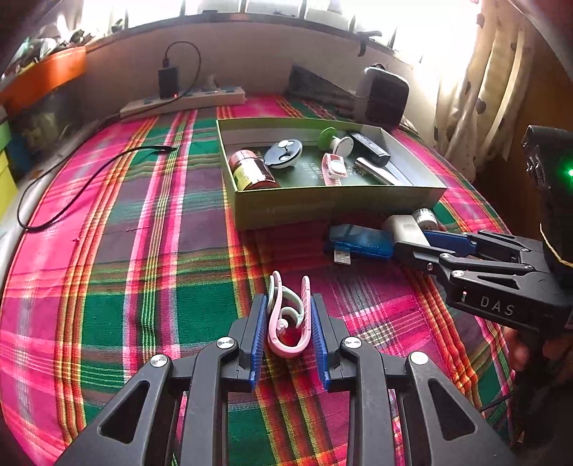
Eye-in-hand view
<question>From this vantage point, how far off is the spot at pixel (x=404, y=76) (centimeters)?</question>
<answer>around 45.9cm</answer>
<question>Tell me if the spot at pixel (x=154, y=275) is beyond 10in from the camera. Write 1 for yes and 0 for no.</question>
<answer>0</answer>
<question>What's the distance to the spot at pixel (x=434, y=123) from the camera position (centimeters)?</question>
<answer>around 49.0cm</answer>
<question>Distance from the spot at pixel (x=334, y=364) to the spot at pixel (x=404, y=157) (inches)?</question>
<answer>around 11.5in</answer>
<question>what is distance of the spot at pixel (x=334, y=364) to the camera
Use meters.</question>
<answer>around 0.070m</answer>
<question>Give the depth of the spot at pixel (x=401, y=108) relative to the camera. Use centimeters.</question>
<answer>around 35.2cm</answer>
